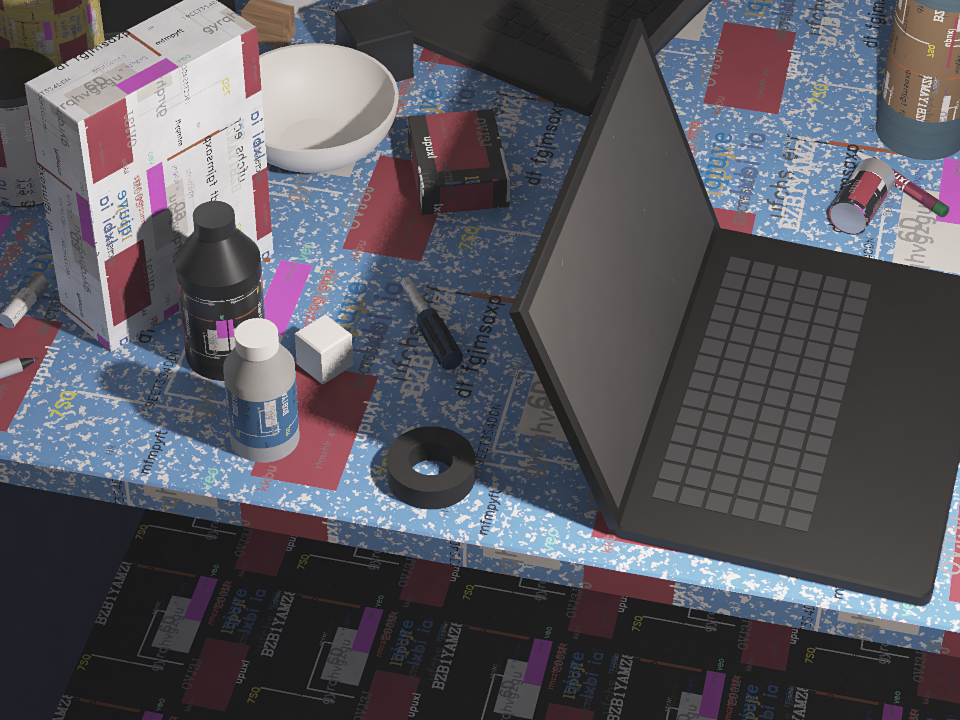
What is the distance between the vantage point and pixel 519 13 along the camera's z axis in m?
2.034

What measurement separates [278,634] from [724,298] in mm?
1116

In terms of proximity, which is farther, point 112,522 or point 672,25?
point 112,522

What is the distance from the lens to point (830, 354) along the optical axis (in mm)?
1735

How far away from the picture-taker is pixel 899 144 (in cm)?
191.5

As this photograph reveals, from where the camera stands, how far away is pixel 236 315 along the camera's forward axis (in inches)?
66.27

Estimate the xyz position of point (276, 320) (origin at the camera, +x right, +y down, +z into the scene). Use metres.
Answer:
(-0.156, -0.030, 1.773)

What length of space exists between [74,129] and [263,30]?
0.438 m

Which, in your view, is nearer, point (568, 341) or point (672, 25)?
point (568, 341)

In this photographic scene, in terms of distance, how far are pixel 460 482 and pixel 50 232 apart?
36.5 centimetres

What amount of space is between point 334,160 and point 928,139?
0.488 m

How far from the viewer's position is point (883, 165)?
1.861m

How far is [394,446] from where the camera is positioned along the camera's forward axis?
65.16 inches

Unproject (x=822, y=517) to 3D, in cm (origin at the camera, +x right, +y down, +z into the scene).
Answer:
(24.0, 11.0, 162.0)

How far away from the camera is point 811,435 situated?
5.495 feet

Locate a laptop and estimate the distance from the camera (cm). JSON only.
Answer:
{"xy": [739, 366], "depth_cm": 172.4}

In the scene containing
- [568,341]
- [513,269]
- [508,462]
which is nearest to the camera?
[568,341]

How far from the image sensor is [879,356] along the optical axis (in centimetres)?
173.4
